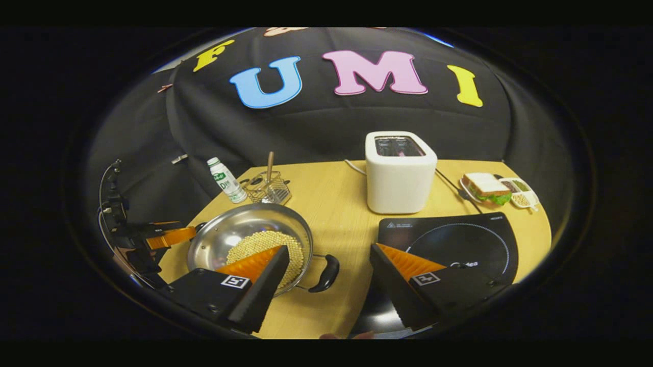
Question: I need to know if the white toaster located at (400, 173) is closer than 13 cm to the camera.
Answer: No.

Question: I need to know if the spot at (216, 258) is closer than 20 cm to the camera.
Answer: No.

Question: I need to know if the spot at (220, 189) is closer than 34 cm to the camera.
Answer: No.

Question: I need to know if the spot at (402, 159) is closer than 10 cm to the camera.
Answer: No.

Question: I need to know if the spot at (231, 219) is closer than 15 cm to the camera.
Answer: No.

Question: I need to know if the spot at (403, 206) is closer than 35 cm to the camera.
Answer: Yes.

